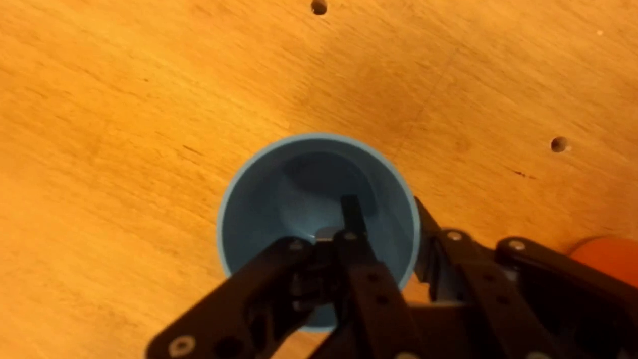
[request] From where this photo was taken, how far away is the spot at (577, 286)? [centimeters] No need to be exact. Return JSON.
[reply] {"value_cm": 10}
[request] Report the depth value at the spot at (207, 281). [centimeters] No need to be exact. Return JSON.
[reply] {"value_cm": 24}
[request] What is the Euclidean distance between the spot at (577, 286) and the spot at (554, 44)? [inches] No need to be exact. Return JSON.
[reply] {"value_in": 7}
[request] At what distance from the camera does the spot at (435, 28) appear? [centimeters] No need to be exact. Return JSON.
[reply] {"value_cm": 22}
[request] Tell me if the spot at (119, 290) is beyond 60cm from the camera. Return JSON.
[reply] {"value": false}
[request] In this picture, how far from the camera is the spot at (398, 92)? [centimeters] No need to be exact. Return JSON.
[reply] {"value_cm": 23}
